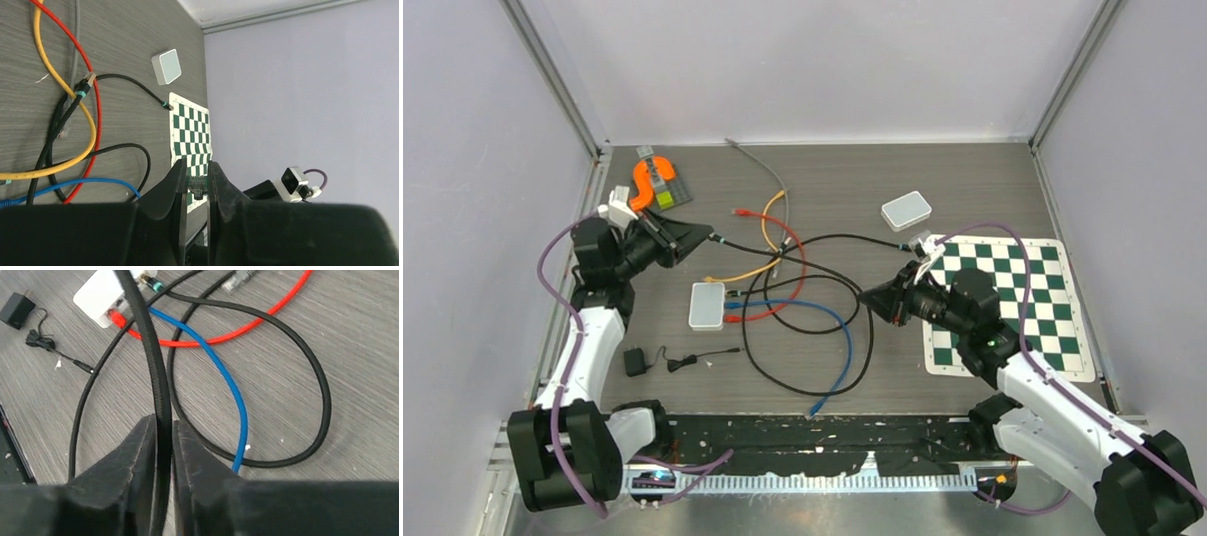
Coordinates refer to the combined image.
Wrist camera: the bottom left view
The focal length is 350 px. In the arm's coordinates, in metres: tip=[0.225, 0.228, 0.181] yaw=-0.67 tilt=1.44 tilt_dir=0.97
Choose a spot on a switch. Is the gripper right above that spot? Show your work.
Switch: at (100, 292)
Going straight down, the gripper lands at: (259, 504)
Gap right in the image ≈ -0.160 m
Gap up in the image ≈ 0.268 m
Image right, in the arm's axes = (cos(yaw), sin(yaw)) = (cos(-0.67), sin(-0.67)) = (0.784, -0.621)
Image up, in the arm's axes = (-sin(yaw), cos(yaw)) = (0.621, 0.784)
Move = gap right × image right + gap up × image up = -0.160 × (0.784, -0.621) + 0.268 × (0.621, 0.784) = (0.041, 0.309) m
New position = tip + move = (0.225, 0.228) + (0.041, 0.309) = (0.266, 0.537) m
Length of the move = √(0.041² + 0.309²) = 0.312 m
Lined up (within 0.02 m)? 0.312 ≥ 0.02, so no
